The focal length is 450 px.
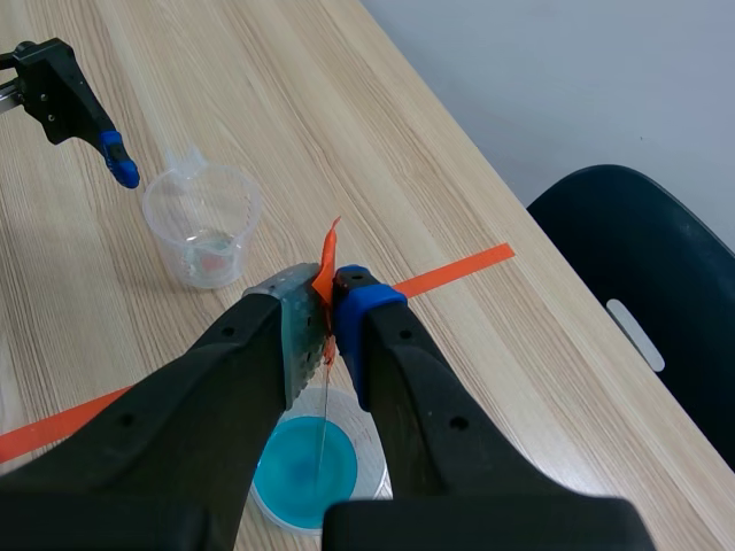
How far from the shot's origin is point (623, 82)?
854mm

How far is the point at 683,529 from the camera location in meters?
0.424

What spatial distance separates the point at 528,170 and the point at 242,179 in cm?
86.9

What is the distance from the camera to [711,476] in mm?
463

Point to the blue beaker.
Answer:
[304, 471]

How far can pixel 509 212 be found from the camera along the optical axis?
587 mm

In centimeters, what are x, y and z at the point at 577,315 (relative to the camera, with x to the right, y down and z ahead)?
(23.9, 5.0, 52.8)

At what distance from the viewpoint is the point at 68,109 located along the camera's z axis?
0.273m

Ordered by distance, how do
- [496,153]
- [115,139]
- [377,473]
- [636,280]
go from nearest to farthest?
[115,139] → [377,473] → [636,280] → [496,153]

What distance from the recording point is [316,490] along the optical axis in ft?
1.153

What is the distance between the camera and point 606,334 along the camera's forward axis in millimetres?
525

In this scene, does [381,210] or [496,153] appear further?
[496,153]

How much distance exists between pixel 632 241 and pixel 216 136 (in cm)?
53.6

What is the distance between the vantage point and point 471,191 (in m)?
0.590

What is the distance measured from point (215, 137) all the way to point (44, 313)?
265 millimetres

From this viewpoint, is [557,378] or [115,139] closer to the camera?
[115,139]

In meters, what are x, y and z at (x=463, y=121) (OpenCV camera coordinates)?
(0.205, -0.351, 1.035)

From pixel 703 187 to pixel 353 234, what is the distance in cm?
86.1
